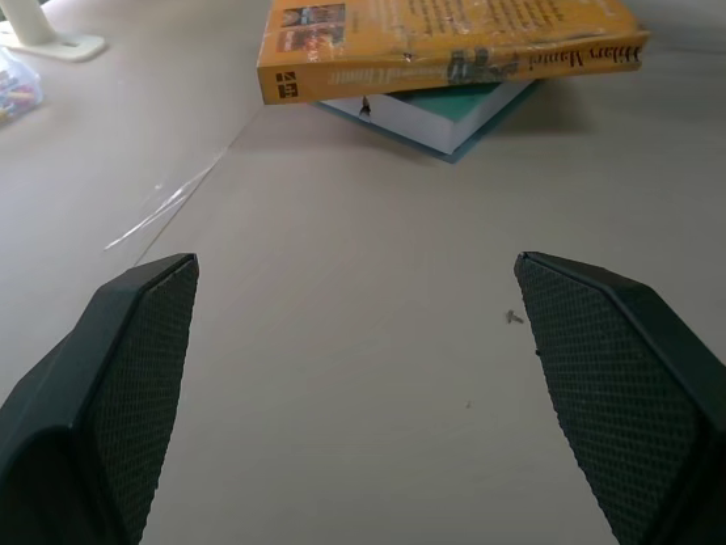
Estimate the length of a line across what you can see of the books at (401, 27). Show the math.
True span: about 22.3 cm
Edges: (263, 41), (625, 6)
Span in pixels = sqrt((625 - 263)^2 + (41 - 6)^2) = 364 px
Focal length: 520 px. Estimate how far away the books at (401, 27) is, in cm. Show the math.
Distance from the camera = focal length * true span / span in pixels = 520 * 22.3 / 364 = 31.9 cm
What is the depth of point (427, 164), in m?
0.306
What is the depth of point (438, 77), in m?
0.308
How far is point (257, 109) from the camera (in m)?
0.375
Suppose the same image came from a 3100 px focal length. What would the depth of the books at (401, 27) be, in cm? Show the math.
Distance from the camera = focal length * true span / span in pixels = 3100 * 22.3 / 364 = 189.9 cm
